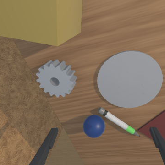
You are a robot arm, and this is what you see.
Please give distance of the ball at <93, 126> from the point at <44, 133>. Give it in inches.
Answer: About 24.5 in.
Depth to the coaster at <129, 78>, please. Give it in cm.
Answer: About 18.8 cm.
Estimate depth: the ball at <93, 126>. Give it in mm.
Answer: About 214 mm.
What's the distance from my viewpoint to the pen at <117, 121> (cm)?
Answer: About 22.8 cm.
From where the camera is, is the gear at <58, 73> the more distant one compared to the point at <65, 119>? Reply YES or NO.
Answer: NO.
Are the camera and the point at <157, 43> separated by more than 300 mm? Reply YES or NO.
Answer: NO.
